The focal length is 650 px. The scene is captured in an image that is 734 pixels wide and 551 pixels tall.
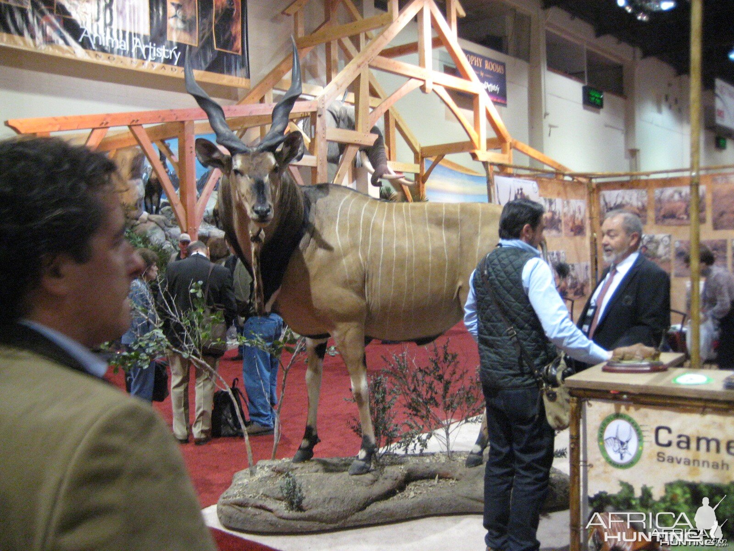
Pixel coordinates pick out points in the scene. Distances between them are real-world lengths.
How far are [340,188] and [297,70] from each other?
78cm

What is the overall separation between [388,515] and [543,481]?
118 cm

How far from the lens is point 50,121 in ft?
21.6

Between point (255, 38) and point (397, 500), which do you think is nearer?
point (397, 500)

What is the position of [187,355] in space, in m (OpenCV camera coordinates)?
(-1.17, 0.52, 4.27)

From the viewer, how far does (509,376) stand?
2.97 m

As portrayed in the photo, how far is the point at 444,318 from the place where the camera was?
170 inches

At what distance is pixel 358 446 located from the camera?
5.18 metres

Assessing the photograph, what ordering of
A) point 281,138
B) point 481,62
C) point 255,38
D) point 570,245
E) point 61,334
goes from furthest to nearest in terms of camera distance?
1. point 481,62
2. point 255,38
3. point 570,245
4. point 281,138
5. point 61,334

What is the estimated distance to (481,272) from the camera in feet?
10.2

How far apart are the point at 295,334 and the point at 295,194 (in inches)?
54.0

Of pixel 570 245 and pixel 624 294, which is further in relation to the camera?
pixel 570 245

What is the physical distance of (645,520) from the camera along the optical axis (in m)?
2.34

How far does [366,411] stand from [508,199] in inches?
115

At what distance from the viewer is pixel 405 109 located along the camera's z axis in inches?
540

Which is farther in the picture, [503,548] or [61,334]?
[503,548]

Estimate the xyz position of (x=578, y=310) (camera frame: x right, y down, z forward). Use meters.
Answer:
(2.28, 0.37, 7.07)

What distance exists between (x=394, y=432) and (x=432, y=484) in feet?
1.57

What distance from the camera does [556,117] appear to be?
17016 millimetres

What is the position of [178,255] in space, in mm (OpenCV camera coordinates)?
(-2135, -221, 7418)

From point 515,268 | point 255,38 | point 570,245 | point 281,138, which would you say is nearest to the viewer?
point 515,268

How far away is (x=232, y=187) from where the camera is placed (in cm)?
374

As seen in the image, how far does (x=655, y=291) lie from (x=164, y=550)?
3002 mm
